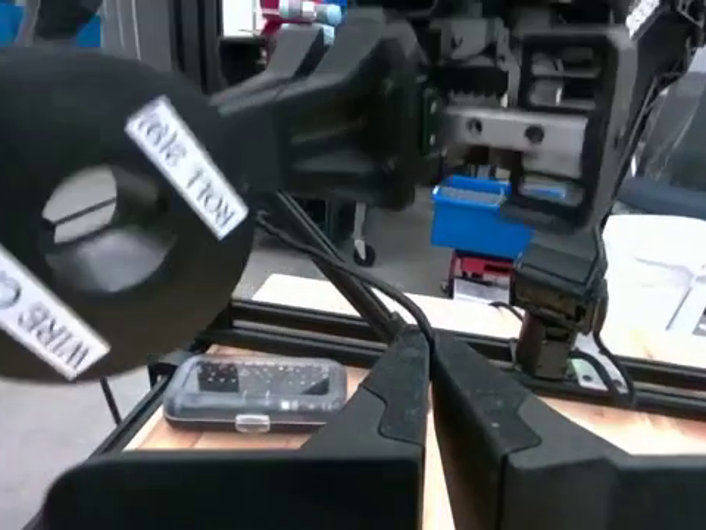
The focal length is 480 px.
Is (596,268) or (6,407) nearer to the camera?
(596,268)

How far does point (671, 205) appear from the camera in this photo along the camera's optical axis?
2169mm

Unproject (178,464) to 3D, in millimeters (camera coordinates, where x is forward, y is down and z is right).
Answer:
(35, 14, -13)

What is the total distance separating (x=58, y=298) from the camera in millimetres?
92

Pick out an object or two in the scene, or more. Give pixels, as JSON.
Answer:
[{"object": "thin strands", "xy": [415, 311]}]

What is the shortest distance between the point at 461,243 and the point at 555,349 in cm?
146.9

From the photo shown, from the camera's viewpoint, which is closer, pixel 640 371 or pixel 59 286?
pixel 59 286

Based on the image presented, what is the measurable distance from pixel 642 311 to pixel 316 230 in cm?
142.2

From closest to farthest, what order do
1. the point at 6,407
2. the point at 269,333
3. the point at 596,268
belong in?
the point at 596,268, the point at 269,333, the point at 6,407

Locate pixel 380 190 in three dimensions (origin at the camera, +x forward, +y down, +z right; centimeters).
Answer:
(16.1, -2.5, 0.9)

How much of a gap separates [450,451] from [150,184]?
7.8 centimetres

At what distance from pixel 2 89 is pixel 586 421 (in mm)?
499

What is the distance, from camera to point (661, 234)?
145.1 centimetres

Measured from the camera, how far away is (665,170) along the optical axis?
8.090ft

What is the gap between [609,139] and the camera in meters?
0.124

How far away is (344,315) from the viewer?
0.562 metres

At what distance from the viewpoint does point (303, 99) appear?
14.4cm

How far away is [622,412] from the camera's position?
0.461 metres
